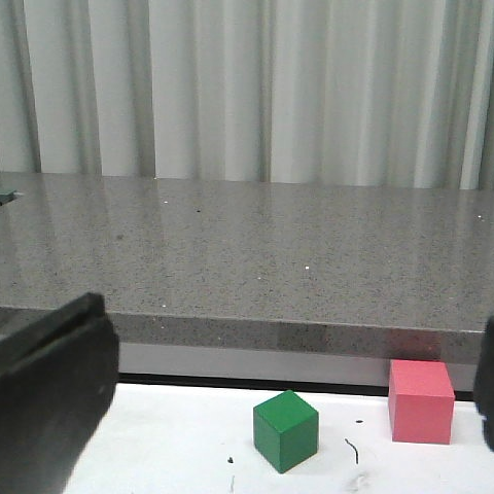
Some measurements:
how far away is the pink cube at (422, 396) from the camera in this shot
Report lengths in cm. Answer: 51.5 centimetres
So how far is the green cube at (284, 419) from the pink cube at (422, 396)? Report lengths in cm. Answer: 14.1 centimetres
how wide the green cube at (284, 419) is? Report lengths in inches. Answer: 2.8 inches
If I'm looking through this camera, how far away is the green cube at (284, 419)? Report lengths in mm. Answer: 494 millimetres
